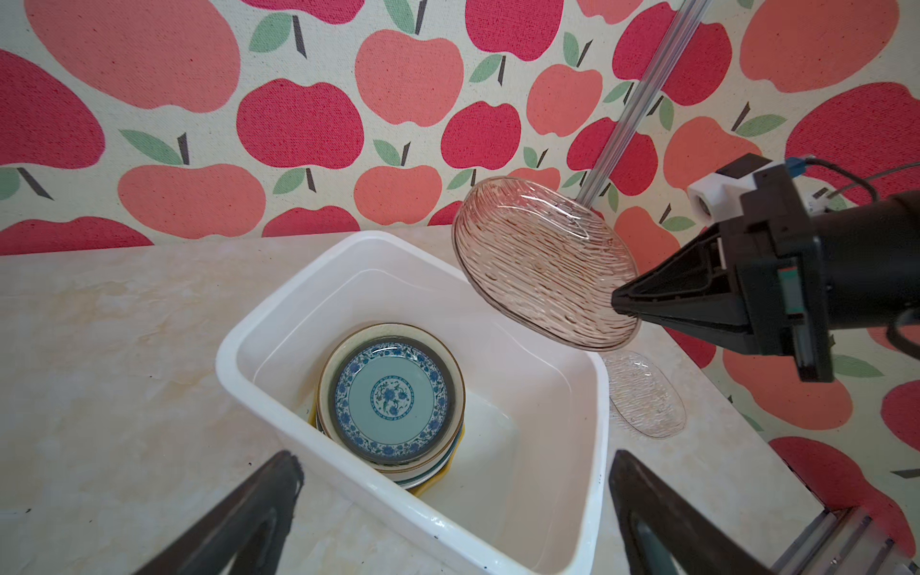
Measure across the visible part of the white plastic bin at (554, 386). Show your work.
Real size ~ 33.2 cm
Edges: (264, 301), (601, 507)
Size in the image = sqrt((601 - 264)**2 + (507 - 301)**2) = 395 px
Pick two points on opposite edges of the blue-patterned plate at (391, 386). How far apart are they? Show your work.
Real size ~ 17.7 cm
Edges: (332, 354), (456, 436)
Size in the image = sqrt((456 - 332)**2 + (436 - 354)**2) = 149 px
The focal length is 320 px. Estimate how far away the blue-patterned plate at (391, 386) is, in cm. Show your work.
Distance = focal length * real size / size in the image = 320 * 17.7 / 149 = 38.0 cm
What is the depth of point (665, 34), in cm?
66.1
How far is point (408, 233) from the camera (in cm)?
70.6
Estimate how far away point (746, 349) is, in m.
0.181
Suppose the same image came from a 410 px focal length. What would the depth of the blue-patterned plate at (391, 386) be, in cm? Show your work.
Distance = focal length * real size / size in the image = 410 * 17.7 / 149 = 48.7 cm
